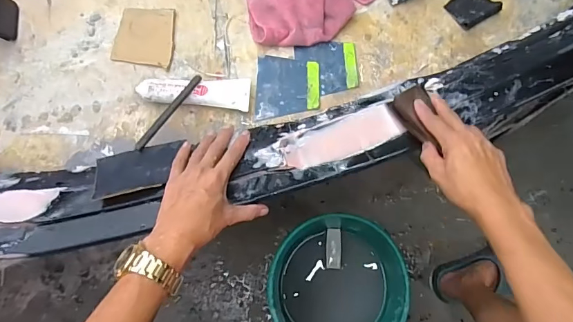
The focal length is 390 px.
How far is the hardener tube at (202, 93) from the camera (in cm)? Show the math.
Endpoints: (135, 90), (250, 90)
Real size ≈ 17.6 cm
Apparent size = 250 - 135 = 115 px
Depth = focal length × real size / apparent size = 390 × 17.6 / 115 = 59.7 cm
